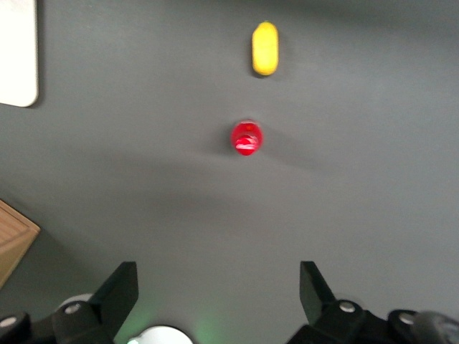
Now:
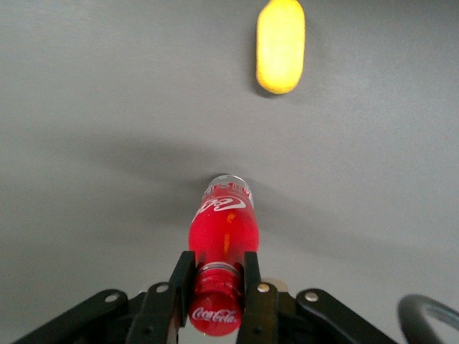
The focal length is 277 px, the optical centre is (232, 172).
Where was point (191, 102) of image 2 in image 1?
[216, 82]
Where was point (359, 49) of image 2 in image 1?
[310, 48]
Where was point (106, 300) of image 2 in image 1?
on the gripper
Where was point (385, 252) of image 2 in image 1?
[334, 169]
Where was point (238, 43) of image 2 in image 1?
[242, 47]
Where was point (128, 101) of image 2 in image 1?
[180, 83]
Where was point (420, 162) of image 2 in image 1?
[350, 112]
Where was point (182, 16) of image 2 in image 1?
[210, 34]
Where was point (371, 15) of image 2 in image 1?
[316, 29]
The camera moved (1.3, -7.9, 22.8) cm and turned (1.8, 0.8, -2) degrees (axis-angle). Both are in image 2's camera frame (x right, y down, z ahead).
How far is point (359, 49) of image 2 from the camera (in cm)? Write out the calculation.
In image 1: (310, 48)
Lens distortion: small
Without the rotation = (310, 48) rotated by (-1.8, -0.8, 2) degrees = (309, 61)
Parallax in x = 309 − 359 = -50 px
Pixels from centre = 309 − 232 = 77 px
Depth = (focal length × move right − pixels from centre × move ahead) ÷ parallax = (277 × 1.3 − 77 × 22.8) ÷ (-50) = (360.1 − 1755.6) ÷ (-50) = -1395.5 ÷ (-50) = 27.9 cm
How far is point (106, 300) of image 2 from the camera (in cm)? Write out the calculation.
In image 1: it moves with the camera, so can't triangulate
Depth by eye ≈ 10.1 cm
